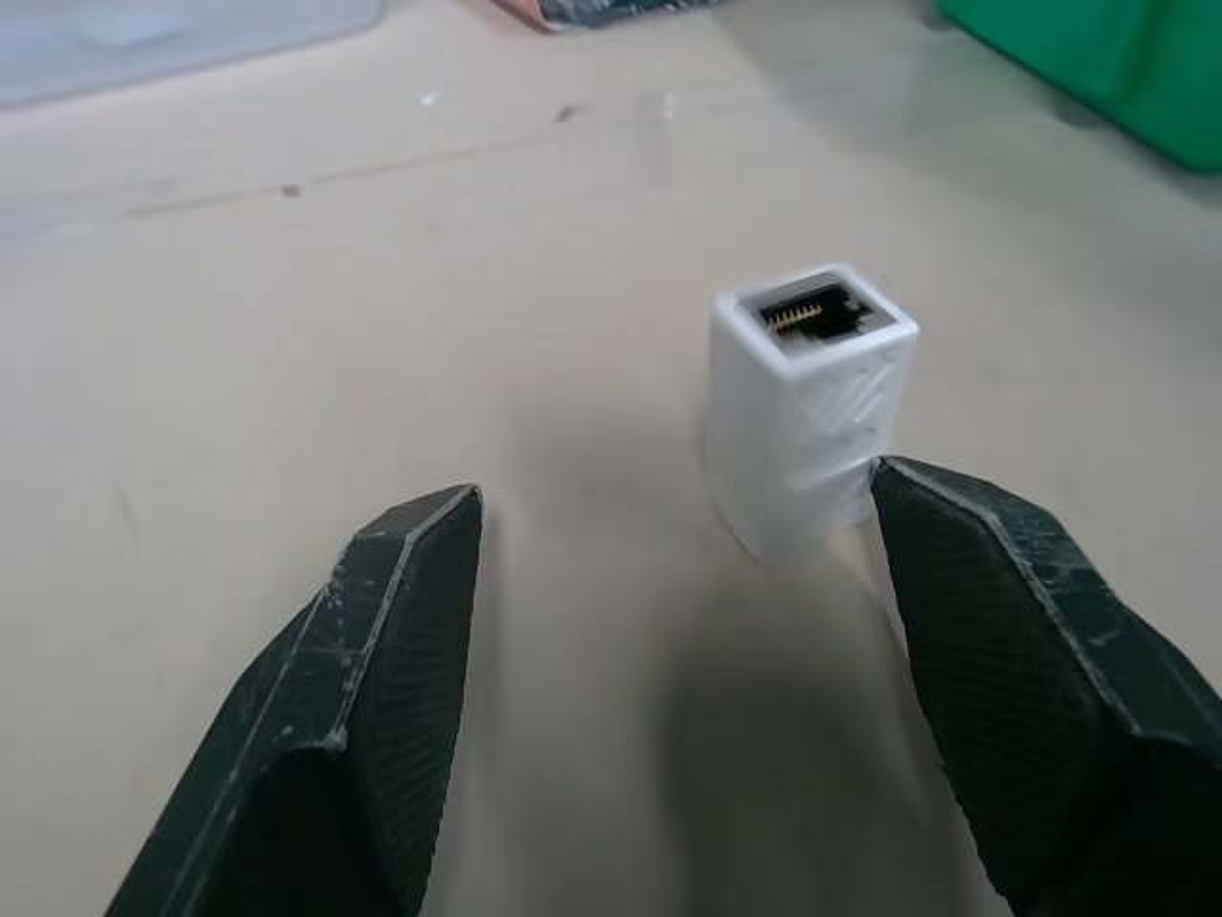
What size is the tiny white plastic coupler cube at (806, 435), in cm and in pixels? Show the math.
Real span ≈ 3.9 cm
Edge pixels: (798, 552), (819, 268)
Apparent span = √((819 − 798)² + (552 − 268)²) = 285 px
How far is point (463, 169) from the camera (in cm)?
19.6
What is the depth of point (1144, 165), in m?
0.183
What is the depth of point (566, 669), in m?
0.098
